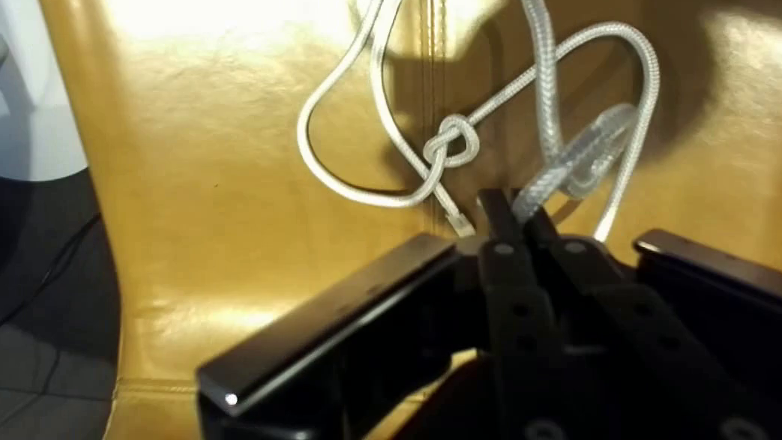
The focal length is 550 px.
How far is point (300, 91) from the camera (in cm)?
30.4
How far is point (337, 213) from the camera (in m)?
0.328
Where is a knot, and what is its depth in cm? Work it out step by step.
Position in the image: (455, 127)
Endpoints: (438, 133), (472, 158)
Size in pixels = sqrt((472 - 438)^2 + (158 - 133)^2) = 42 px
Physical size: about 2.3 cm
Depth = focal length * physical size / size in pixels = 550 * 2.3 / 42 = 30.1 cm
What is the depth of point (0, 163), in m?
1.203
